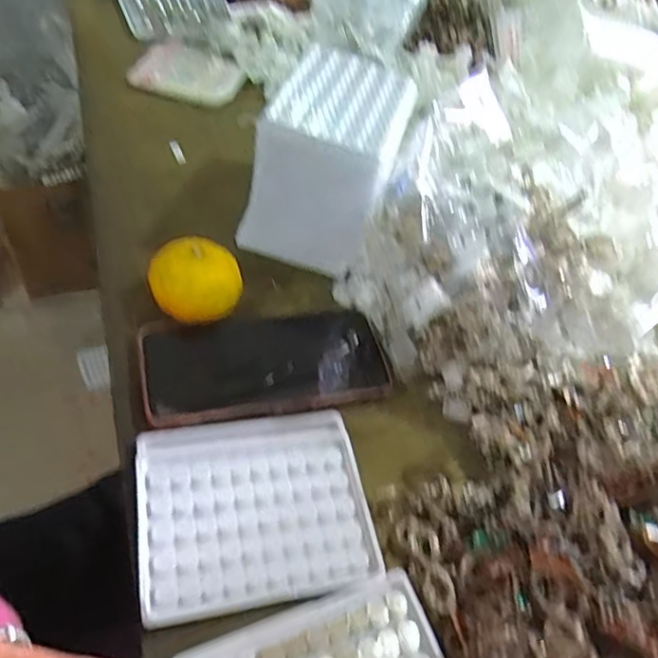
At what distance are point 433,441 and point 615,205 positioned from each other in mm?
245

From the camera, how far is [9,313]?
127.7 cm

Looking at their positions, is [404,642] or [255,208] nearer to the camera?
[404,642]

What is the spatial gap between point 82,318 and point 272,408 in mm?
1062

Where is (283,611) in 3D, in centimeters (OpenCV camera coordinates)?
(-2.3, 14.6, 30.6)

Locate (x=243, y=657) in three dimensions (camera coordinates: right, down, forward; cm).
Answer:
(-4.2, 16.2, 29.0)

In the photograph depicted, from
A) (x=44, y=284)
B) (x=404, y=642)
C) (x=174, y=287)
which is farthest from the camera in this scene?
(x=44, y=284)

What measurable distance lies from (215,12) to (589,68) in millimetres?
434

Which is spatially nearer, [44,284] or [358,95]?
[358,95]

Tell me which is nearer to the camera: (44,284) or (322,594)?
(322,594)

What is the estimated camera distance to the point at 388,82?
1.537 feet

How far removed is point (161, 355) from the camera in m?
0.664

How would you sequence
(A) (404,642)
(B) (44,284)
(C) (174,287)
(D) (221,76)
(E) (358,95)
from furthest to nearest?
(B) (44,284) → (D) (221,76) → (E) (358,95) → (C) (174,287) → (A) (404,642)

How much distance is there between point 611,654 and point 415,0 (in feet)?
2.030

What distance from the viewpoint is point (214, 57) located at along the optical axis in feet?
2.189

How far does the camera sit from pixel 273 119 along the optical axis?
0.405m

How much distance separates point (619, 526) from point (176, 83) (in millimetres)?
564

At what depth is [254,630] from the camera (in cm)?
29.7

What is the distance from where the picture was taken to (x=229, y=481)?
351 millimetres

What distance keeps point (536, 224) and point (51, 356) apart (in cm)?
114.7

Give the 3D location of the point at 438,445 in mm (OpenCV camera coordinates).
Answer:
(76, 81, 409)

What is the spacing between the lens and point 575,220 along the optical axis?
1.327ft

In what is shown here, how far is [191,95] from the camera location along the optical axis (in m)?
0.616
